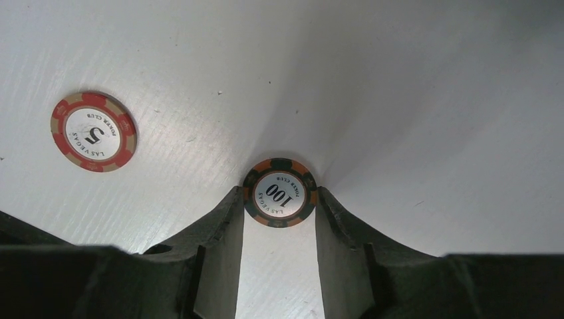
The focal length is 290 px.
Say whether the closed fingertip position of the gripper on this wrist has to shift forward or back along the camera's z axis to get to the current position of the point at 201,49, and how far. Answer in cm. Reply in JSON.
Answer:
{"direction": "back", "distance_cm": 2.2}

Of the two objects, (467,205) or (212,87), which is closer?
(212,87)

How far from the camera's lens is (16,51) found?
0.417 ft

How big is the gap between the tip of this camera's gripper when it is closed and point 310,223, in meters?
0.027

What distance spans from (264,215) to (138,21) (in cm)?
10.8

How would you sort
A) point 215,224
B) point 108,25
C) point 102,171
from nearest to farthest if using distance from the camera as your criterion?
point 215,224, point 108,25, point 102,171

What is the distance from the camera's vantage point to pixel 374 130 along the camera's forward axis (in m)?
0.141

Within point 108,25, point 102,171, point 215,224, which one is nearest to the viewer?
point 215,224

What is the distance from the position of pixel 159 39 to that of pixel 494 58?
0.152m

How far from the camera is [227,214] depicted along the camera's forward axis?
103mm

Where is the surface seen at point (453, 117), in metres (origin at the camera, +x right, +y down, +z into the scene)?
(0.083, -0.020, 0.139)

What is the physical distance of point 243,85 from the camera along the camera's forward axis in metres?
0.133

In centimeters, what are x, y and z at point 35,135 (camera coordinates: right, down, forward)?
(-12.4, -1.2, 14.1)

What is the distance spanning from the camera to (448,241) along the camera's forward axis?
0.541 ft

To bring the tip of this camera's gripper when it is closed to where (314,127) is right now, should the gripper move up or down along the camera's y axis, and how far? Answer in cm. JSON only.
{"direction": "up", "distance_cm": 3.3}

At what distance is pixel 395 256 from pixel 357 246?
0.039 feet

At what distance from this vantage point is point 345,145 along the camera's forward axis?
0.471 feet

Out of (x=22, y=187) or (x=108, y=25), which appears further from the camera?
(x=22, y=187)

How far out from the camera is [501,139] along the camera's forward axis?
0.143 m

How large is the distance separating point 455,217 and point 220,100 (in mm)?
142

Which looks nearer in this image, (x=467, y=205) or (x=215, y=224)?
(x=215, y=224)

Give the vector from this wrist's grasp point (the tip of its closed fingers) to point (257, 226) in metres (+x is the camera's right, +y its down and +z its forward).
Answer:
(-0.014, 0.021, 0.011)

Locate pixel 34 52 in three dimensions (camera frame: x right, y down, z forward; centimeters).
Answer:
(-11.2, -4.8, 12.7)

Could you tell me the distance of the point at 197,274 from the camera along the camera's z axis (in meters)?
0.058

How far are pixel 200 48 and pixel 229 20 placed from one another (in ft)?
0.059

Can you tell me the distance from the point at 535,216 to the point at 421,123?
0.299 ft

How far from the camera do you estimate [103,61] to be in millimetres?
129
